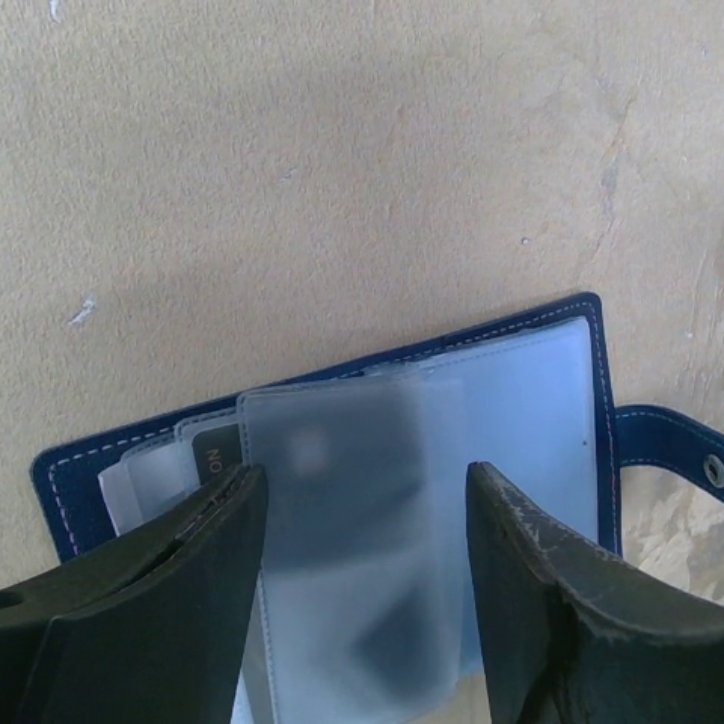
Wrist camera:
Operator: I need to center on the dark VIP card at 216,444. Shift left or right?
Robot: left
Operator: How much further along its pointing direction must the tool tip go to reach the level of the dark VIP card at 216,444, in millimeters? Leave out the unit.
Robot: 6
